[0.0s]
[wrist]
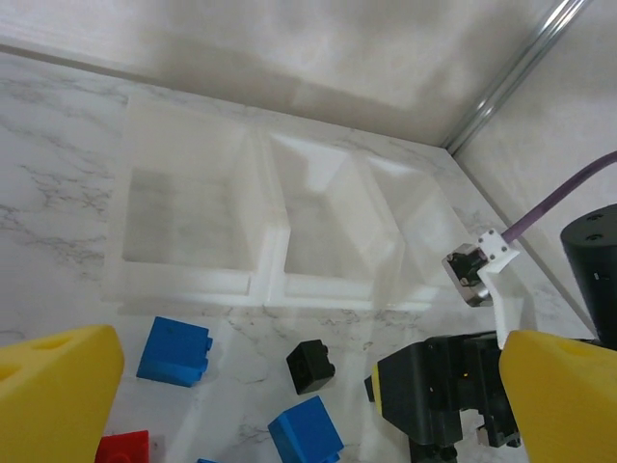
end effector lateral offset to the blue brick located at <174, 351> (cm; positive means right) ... -9.1
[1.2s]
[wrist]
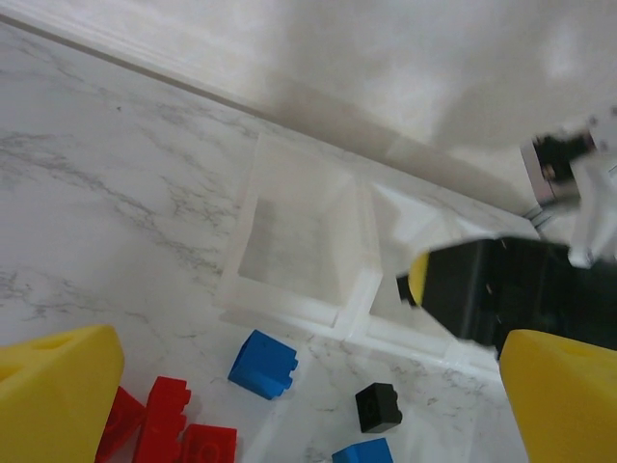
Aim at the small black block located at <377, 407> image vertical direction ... down
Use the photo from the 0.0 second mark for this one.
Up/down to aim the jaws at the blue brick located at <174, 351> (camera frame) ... down
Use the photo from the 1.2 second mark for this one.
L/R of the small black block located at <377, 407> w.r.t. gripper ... right
